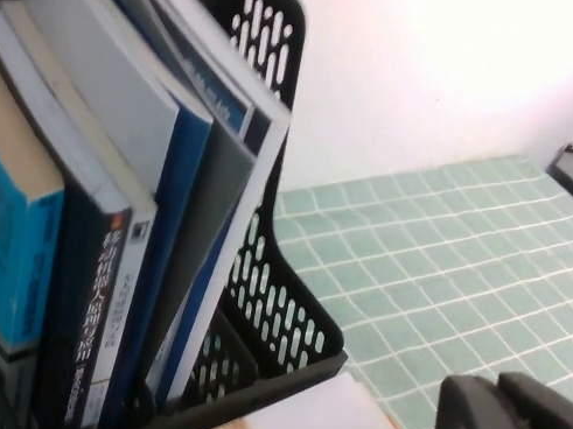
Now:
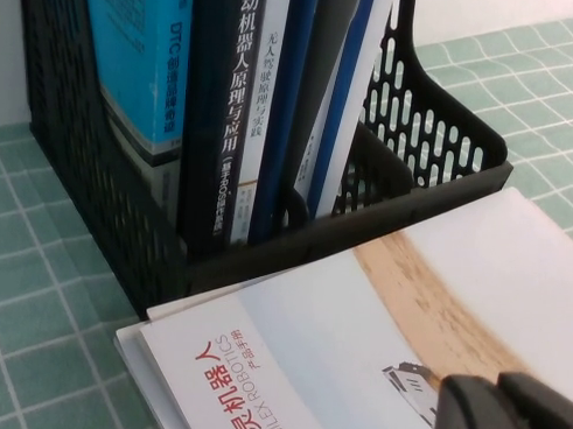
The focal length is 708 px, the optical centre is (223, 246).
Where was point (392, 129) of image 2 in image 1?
[251, 294]
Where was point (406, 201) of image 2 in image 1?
[249, 391]
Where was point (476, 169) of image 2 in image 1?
[318, 351]
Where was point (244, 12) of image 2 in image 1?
[101, 261]
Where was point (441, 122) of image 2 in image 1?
[292, 301]
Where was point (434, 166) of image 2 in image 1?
[284, 337]
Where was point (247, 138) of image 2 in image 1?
[102, 348]
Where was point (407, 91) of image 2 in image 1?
[266, 264]
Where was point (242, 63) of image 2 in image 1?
[98, 296]
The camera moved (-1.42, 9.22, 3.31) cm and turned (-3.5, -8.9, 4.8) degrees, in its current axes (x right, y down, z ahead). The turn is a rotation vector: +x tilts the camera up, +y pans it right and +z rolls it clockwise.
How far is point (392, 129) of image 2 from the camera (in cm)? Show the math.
Same point in image 1: (251, 294)
Lens distortion: small
With the camera's turn undone = (251, 294) rotated by (3.5, 8.9, -4.8) degrees = (365, 244)
Parallax in y = 244 - 129 = 115 px
Pixels from centre = 244 - 246 = -2 px
Depth = (focal length * move down - pixels from centre * move ahead) / parallax = (708 * 9.22 - (-2) * 3.31) / 115 = (6527.76 - (-6.62)) / 115 = 6534.38 / 115 = 56.8 cm
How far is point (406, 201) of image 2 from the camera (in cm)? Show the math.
Same point in image 1: (249, 391)
Lens distortion: small
With the camera's turn undone = (249, 391) rotated by (3.5, 8.9, -4.8) degrees = (370, 341)
Parallax in y = 341 - 201 = 140 px
Pixels from centre = 341 - 246 = 95 px
Depth = (focal length * move down - pixels from centre * move ahead) / parallax = (708 * 9.22 - 95 * 3.31) / 140 = (6527.76 - 314.45) / 140 = 6213.31 / 140 = 44.4 cm
